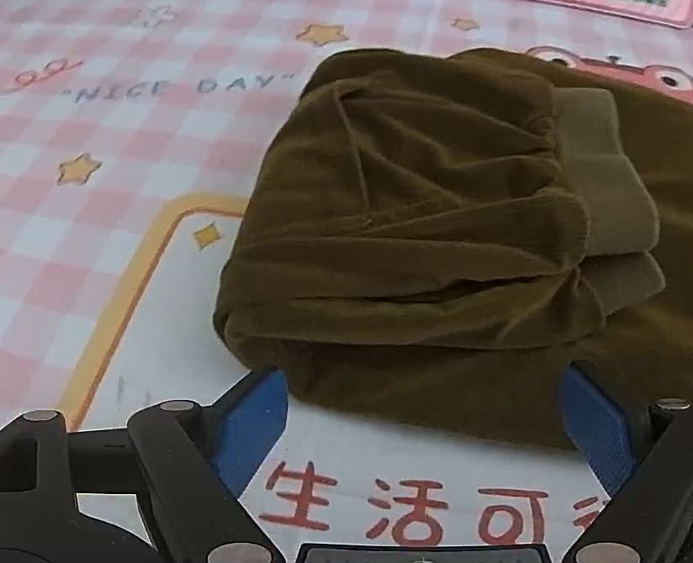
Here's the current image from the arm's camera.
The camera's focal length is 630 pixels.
For pixel [547, 282] versus pixel [254, 138], the deeper object is pixel [254, 138].
Between pixel [22, 455] and pixel [641, 210], the one that comes first in depth is pixel [22, 455].
In this image, the depth of pixel [500, 281] is roughly 22.4cm.
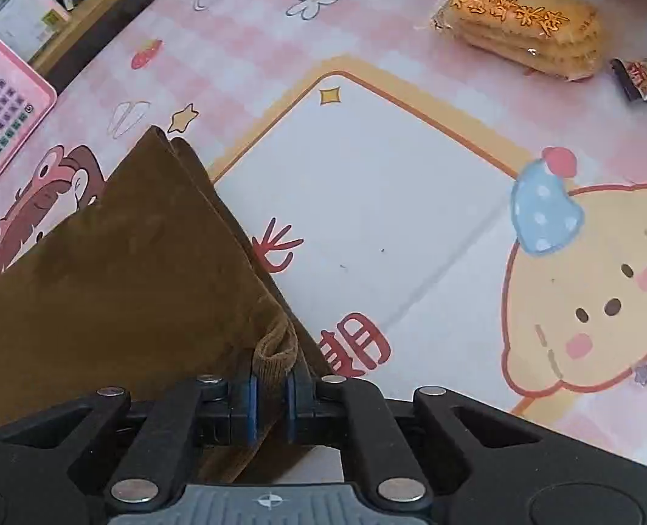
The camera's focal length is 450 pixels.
For pixel [632, 72] versus pixel [334, 129], the deeper object is pixel [334, 129].
Between pixel [227, 233] and pixel [214, 34], the one that comes first in depth is pixel [227, 233].
In this image, the depth of pixel [638, 353] is roughly 12.7cm.
